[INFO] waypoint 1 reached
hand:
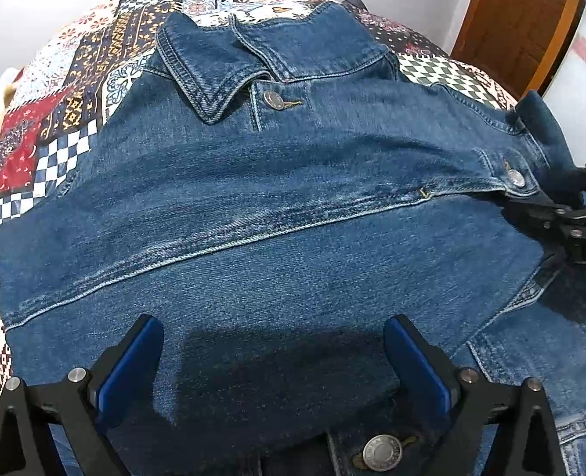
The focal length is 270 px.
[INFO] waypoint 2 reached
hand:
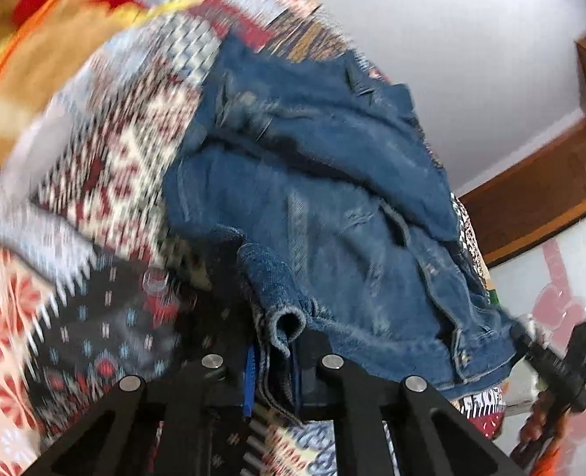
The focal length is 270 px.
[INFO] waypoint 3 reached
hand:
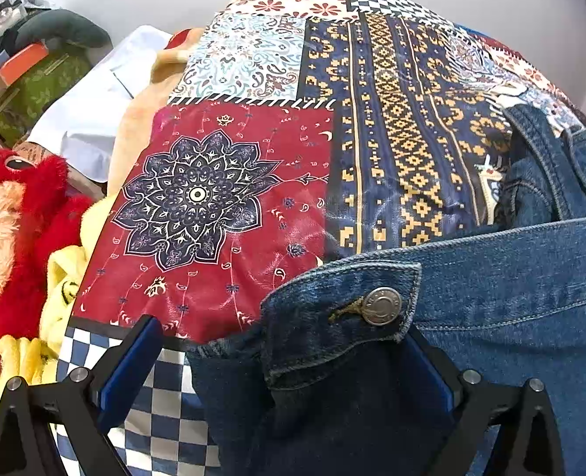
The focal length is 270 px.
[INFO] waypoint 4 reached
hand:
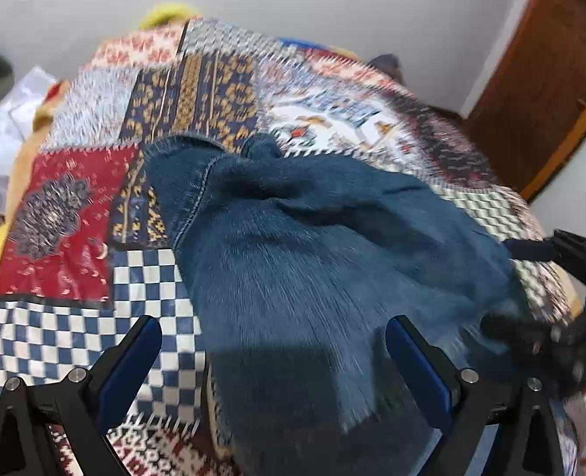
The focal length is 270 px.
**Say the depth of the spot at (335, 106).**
It's about 29.5 cm away.

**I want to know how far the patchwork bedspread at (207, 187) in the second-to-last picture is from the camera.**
That's 17.3 cm.

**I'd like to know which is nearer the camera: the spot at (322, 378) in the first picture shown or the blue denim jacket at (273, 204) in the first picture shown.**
Pretty sure it's the spot at (322, 378) in the first picture shown.

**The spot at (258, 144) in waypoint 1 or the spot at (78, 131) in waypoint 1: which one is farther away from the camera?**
The spot at (78, 131) in waypoint 1 is further away.

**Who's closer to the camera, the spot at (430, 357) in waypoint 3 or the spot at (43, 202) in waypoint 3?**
It looks like the spot at (430, 357) in waypoint 3 is nearer.

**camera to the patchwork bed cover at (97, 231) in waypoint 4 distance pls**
19.6 cm or so.

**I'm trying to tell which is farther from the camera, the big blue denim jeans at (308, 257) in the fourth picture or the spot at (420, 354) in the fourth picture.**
I'd go with the big blue denim jeans at (308, 257) in the fourth picture.

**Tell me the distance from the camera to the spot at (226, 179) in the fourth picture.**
It's roughly 13.5 cm from the lens.

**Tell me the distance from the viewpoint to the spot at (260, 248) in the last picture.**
Approximately 12.8 cm.

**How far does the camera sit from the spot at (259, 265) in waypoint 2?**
Close to 9.9 cm.

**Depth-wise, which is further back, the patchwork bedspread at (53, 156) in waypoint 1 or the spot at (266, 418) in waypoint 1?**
The patchwork bedspread at (53, 156) in waypoint 1 is further away.

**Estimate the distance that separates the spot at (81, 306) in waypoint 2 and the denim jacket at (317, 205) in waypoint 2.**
Around 19.0 cm, point to point.

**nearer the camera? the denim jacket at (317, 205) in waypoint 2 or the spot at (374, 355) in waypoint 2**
Closer: the spot at (374, 355) in waypoint 2

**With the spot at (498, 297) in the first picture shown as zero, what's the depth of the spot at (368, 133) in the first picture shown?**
The spot at (368, 133) in the first picture shown sits 4.8 cm further back.

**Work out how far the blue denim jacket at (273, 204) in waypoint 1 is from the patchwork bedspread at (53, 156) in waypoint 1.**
It comes to 23.9 cm.

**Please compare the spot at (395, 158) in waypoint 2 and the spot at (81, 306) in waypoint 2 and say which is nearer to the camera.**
The closer one is the spot at (81, 306) in waypoint 2.

